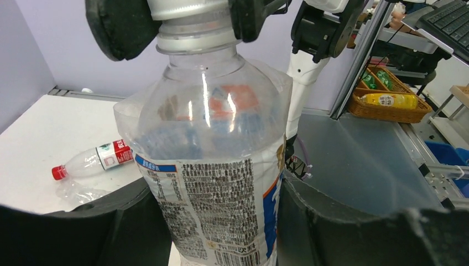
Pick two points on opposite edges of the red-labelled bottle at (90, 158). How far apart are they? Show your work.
Real size ≈ 6.6 cm
Opposite edges: (87, 149), (95, 174)
Apparent size = √((95 - 87)² + (174 - 149)²) = 26 px
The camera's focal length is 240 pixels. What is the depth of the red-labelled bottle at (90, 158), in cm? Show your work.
Distance = focal length · real size / apparent size = 240 · 6.6 / 26 = 60.9 cm
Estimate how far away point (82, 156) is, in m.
0.615
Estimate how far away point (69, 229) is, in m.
0.047
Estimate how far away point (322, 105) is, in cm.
87.8
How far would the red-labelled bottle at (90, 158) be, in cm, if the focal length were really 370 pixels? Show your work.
Distance = focal length · real size / apparent size = 370 · 6.6 / 26 = 93.9 cm
